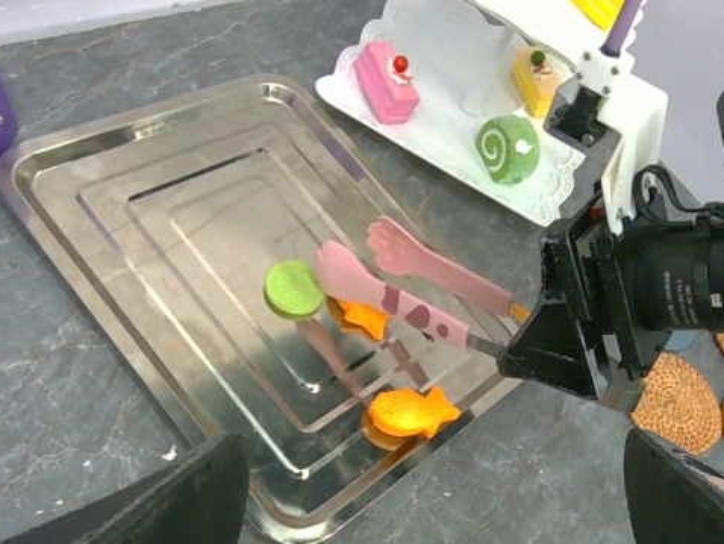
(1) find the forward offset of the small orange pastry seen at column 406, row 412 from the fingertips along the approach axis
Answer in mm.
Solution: 181 millimetres.
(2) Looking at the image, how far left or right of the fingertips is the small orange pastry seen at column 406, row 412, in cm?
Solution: Left by 2.1 centimetres.
